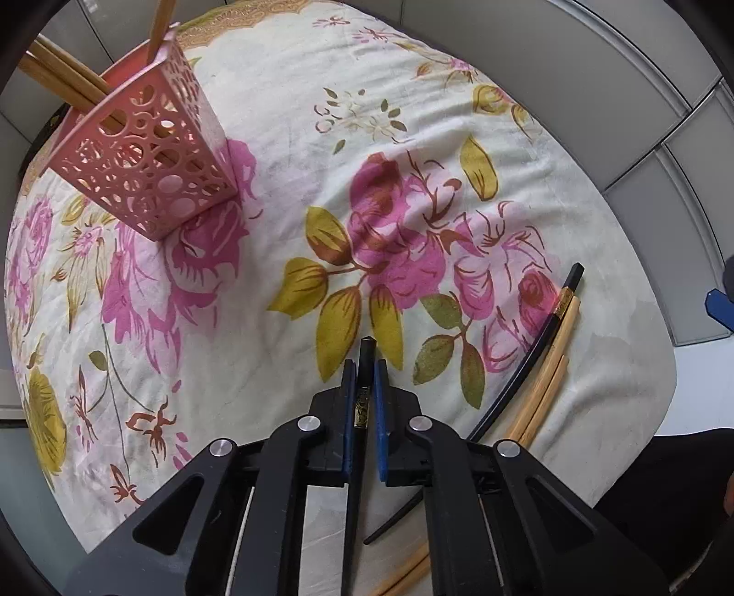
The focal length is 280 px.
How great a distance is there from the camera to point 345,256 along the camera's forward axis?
13.9cm

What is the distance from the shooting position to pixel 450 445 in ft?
0.226

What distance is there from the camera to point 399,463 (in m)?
0.067

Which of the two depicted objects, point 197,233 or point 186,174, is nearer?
point 186,174

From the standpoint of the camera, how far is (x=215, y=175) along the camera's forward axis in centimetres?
12.6

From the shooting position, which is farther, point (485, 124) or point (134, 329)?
point (485, 124)

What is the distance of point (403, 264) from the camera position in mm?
139

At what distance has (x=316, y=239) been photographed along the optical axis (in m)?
0.142

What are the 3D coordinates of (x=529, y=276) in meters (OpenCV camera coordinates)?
(0.090, -0.013, 0.138)

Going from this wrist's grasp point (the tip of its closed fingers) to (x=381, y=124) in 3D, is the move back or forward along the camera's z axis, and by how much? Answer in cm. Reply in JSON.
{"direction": "forward", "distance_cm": 2.9}

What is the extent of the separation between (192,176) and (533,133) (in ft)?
0.762

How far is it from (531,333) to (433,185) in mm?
97

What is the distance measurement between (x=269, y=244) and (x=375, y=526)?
0.518 feet

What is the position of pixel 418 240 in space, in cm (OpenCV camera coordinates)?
(2.6, -3.1, 14.2)

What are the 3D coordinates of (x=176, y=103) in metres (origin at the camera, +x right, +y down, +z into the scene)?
(-0.077, -0.080, 0.074)

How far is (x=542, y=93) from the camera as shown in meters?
0.397

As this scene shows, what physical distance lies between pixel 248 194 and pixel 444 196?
0.113 m

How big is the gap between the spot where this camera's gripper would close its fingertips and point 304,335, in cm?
3.5

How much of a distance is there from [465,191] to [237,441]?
0.183m

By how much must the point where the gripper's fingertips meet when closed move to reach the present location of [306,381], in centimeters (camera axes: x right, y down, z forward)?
(-2.8, 0.3, -0.4)

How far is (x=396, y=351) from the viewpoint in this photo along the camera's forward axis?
0.427 feet

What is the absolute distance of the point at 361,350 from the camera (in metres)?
0.128

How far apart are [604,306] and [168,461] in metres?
0.281

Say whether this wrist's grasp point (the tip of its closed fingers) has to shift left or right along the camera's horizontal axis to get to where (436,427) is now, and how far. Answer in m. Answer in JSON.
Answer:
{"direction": "right", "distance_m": 0.021}
